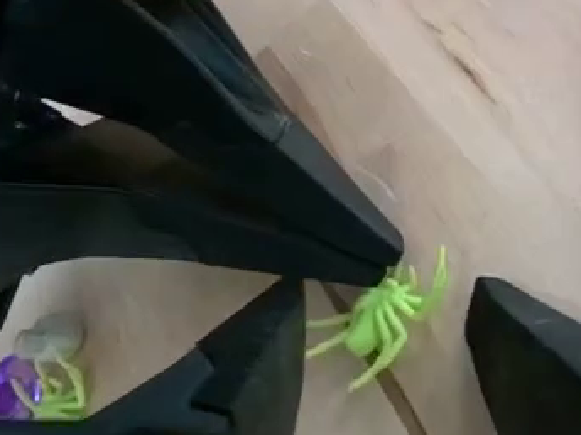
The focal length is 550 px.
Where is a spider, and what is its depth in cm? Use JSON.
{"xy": [374, 334], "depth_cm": 11.1}
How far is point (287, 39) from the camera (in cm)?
14.8
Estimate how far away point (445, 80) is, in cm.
12.4
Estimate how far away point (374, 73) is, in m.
0.133
